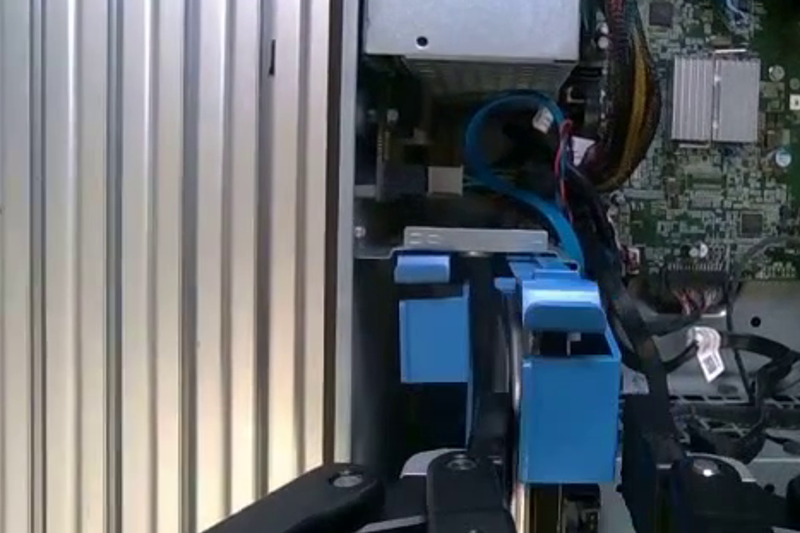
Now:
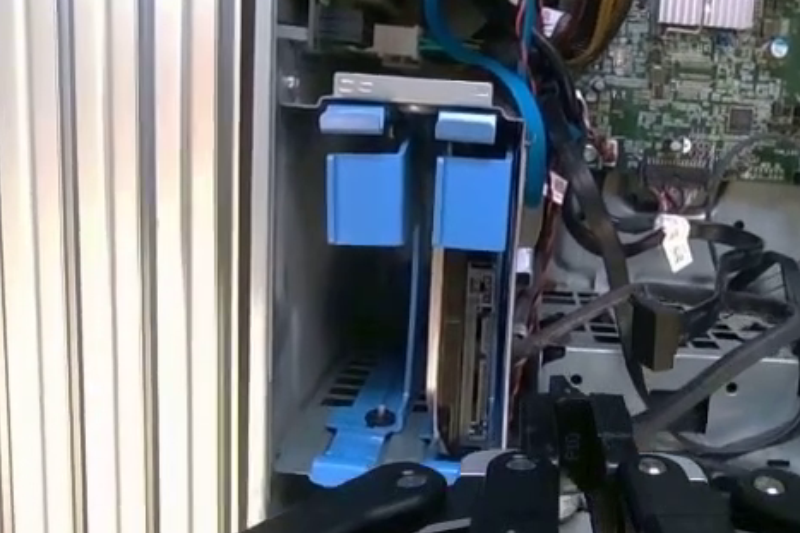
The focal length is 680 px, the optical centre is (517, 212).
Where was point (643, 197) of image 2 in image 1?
[664, 299]
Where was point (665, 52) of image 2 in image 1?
[678, 165]
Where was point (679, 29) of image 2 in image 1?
[690, 145]
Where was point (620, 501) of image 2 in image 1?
on the gripper
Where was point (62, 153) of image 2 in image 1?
[107, 279]
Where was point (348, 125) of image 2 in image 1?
[420, 276]
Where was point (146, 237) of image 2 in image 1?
[187, 357]
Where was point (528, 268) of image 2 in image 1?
hidden
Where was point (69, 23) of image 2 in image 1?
[117, 157]
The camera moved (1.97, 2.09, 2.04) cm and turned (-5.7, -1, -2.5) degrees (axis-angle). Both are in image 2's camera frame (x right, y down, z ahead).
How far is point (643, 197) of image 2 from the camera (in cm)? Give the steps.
Same point in image 1: (664, 299)
Lens distortion: small
Corrected for the turn = (664, 299) rotated by (5.7, 1, 2.5) degrees = (673, 238)
Shift in y = 238 - 197 = 41 px
Pixels from centre = 238 - 212 = 26 px
Depth = (focal length * move down - pixels from centre * move ahead) / shift = (680 * 2.09 - 26 * 2.04) / 41 = (1421.2 - 53.04) / 41 = 1368.16 / 41 = 33.4 cm
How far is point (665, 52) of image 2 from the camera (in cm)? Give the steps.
Same point in image 1: (678, 165)
Lens distortion: small
Corrected for the turn = (678, 165) rotated by (5.7, 1, 2.5) degrees = (696, 103)
Shift in y = 103 - 52 = 51 px
Pixels from centre = 103 - 212 = -109 px
Depth = (focal length * move down - pixels from centre * move ahead) / shift = (680 * 2.09 - (-109) * 2.04) / 51 = (1421.2 - (-222.36)) / 51 = 1643.56 / 51 = 32.2 cm
